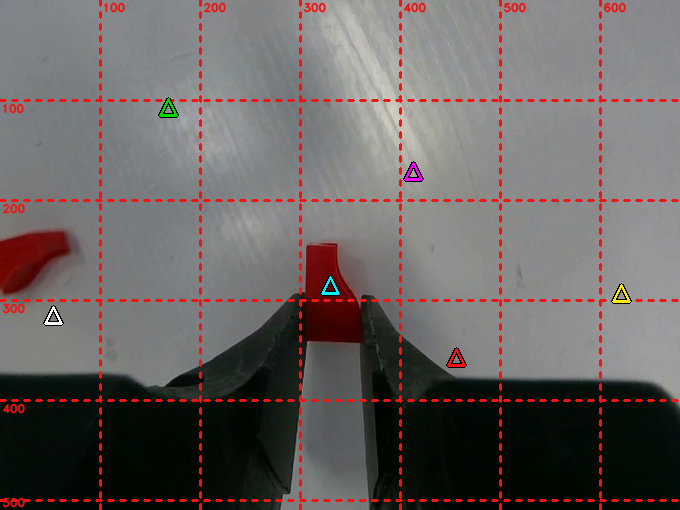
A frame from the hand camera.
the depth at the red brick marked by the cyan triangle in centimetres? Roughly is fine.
14
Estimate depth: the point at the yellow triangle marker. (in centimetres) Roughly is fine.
15
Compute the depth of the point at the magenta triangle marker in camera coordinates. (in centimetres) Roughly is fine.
15
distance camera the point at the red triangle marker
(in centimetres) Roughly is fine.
16
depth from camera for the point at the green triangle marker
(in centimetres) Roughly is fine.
15
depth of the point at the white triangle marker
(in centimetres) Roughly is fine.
16
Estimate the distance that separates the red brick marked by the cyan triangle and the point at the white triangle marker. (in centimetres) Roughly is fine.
11
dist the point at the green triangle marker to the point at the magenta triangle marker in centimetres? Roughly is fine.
9
